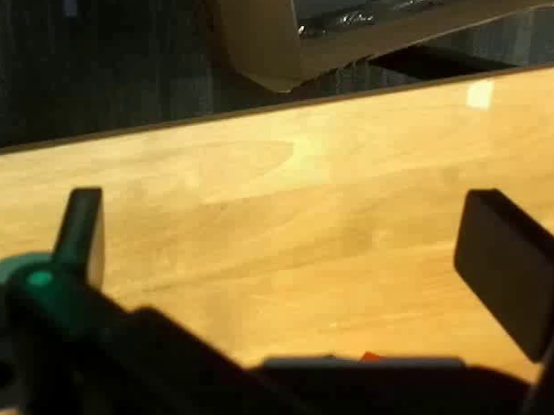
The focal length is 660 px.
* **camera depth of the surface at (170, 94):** 5ft
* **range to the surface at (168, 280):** 2ft
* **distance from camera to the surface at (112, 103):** 4ft
